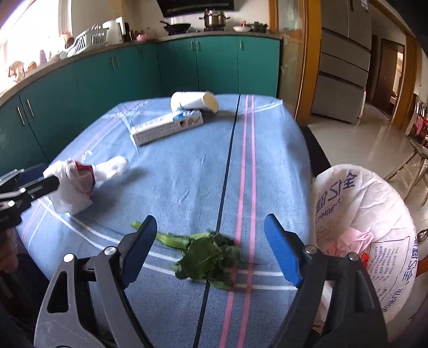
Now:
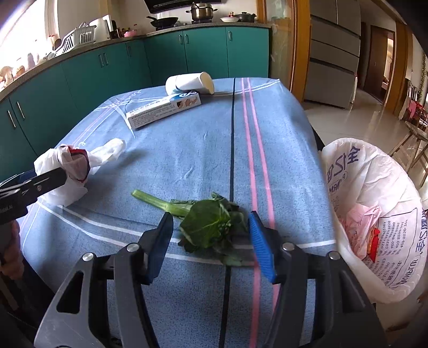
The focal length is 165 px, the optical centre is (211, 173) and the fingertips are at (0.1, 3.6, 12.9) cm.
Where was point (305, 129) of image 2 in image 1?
[299, 158]
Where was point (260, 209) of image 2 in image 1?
[243, 237]
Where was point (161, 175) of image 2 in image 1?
[159, 196]
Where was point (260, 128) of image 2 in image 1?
[256, 155]
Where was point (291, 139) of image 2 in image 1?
[284, 168]
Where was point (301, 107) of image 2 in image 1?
[300, 132]
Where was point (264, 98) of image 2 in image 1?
[265, 121]
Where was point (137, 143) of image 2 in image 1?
[139, 161]
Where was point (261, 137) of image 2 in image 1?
[256, 165]
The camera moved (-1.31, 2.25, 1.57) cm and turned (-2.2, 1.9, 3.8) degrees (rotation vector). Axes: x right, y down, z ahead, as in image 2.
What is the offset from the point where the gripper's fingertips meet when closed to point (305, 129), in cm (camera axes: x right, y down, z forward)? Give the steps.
Match in image 1: (299, 158)
Lens distortion: too large to triangulate
Depth: about 19.2 cm
Right of the camera: about 12.6 cm
Down from the camera: about -5.9 cm
From the fingertips = (right, down, depth) - fingertips = (12.6, -5.9, 19.2) - (0.1, 3.6, 12.9) = (12.5, -9.5, 6.3) cm
Between the fingers? no
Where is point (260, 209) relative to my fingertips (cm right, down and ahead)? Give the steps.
Match in image 1: (243, 237)
Lens distortion: small
Without the rotation = (243, 237) rotated by (2.2, -1.9, -3.8) degrees = (241, 227)
Shift in x = 241 - 260 = -19 px
Pixels from centre = 241 - 211 = 30 px
Depth = (focal length * move right - pixels from centre * move ahead) / shift = (165 * (-1.31) - 30 * 1.57) / (-19) = (-216.15 - 47.1) / (-19) = -263.25 / (-19) = 13.9 cm
Right of the camera: about 4.3 cm
Down from the camera: about 3.1 cm
From the fingertips = (right, down, depth) - fingertips = (4.3, 3.1, 13.9) - (0.1, 3.6, 12.9) = (4.2, -0.5, 1.0) cm
Between the fingers? maybe
